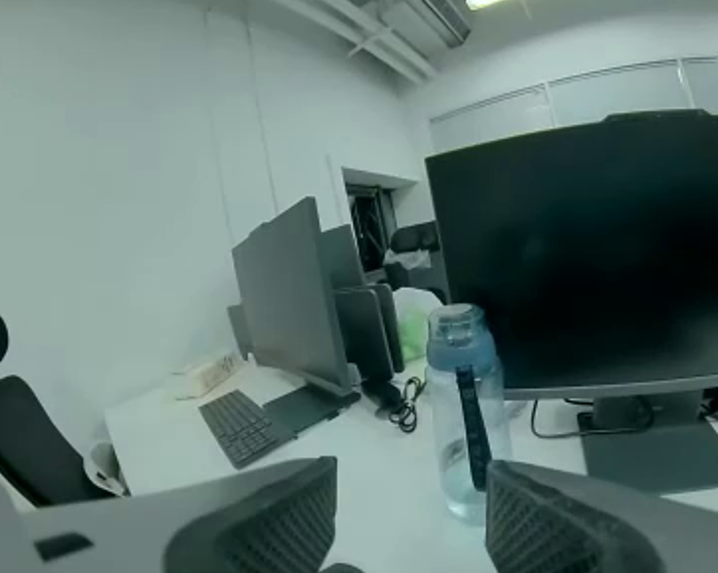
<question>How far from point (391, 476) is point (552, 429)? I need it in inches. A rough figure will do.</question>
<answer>~11 inches</answer>
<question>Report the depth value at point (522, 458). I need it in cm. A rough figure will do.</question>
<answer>Estimated at 35 centimeters.</answer>
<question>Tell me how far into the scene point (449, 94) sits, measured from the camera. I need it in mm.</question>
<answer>Around 2631 millimeters.</answer>
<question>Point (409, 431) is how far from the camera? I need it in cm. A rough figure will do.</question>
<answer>The depth is 51 centimeters.</answer>
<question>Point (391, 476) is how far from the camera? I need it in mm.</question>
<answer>It's 400 millimeters away.</answer>
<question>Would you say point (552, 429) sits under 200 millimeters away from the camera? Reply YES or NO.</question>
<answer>NO</answer>
